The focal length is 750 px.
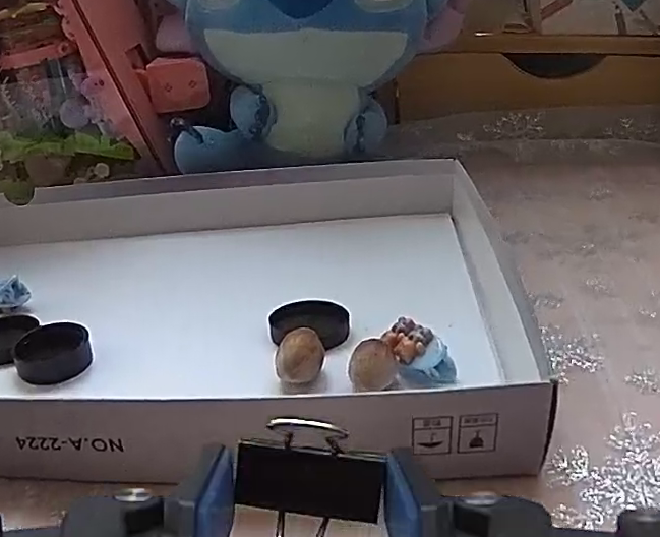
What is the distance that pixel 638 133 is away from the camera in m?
0.504

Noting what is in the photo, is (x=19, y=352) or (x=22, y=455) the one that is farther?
(x=19, y=352)

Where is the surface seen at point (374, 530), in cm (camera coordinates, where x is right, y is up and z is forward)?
(1.3, -7.7, 21.4)

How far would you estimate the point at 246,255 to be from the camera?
39.5 cm

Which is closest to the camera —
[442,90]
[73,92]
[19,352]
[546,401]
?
[546,401]

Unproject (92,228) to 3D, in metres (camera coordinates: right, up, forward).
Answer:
(-0.141, 0.024, 0.436)

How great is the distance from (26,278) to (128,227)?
0.233 ft

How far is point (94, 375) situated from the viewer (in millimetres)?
297

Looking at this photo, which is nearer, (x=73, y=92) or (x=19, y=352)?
(x=19, y=352)

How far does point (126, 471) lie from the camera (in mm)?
230

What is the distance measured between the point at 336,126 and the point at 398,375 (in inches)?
8.19

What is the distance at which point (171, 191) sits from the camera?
0.429 m

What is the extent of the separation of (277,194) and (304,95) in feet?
0.210

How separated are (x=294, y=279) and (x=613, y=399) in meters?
0.166

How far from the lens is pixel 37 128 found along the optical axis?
46.8cm

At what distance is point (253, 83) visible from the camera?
0.452 m

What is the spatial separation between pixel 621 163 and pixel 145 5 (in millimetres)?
368

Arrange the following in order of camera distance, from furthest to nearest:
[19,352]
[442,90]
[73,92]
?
1. [442,90]
2. [73,92]
3. [19,352]

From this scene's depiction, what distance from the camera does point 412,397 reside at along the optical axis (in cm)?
21.6

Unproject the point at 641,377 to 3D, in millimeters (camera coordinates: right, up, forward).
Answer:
(120, -41, 272)

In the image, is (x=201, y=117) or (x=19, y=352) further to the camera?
(x=201, y=117)

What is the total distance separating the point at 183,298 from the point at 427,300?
115 millimetres

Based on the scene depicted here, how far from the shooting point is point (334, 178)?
1.390 ft
